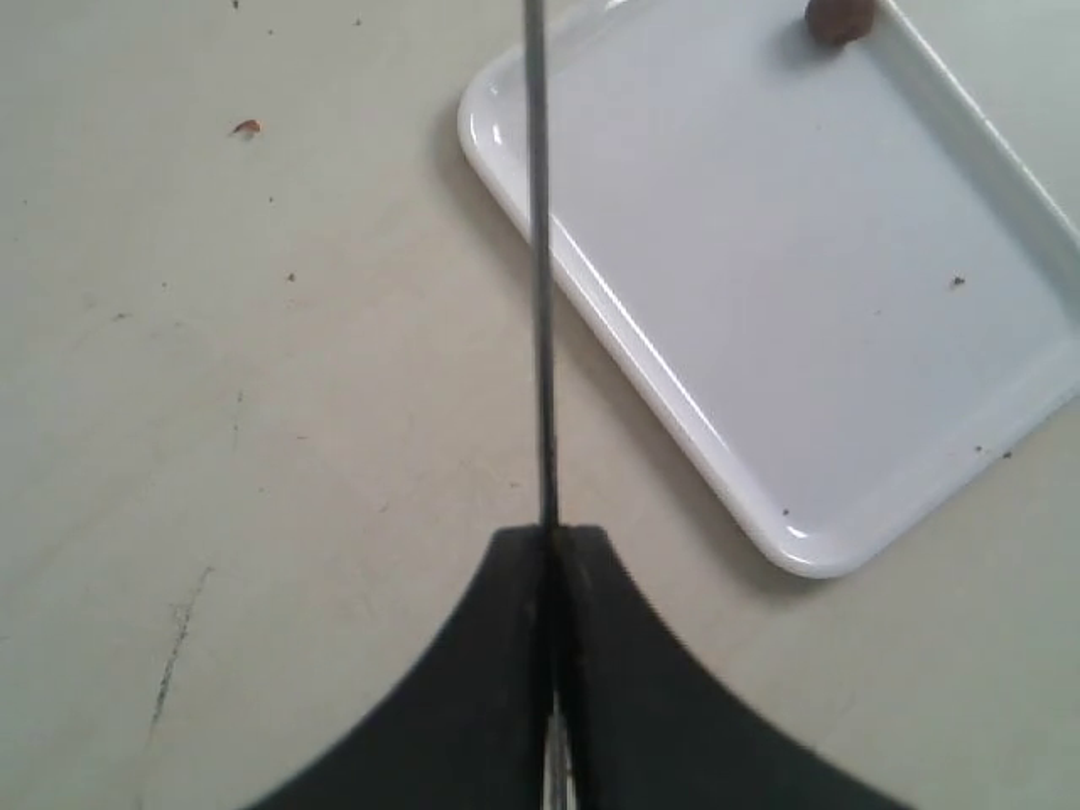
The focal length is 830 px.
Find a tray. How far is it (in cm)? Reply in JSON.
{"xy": [815, 257], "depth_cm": 35.9}
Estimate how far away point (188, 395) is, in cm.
34.3
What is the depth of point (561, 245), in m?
0.352
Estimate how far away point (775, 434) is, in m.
0.350
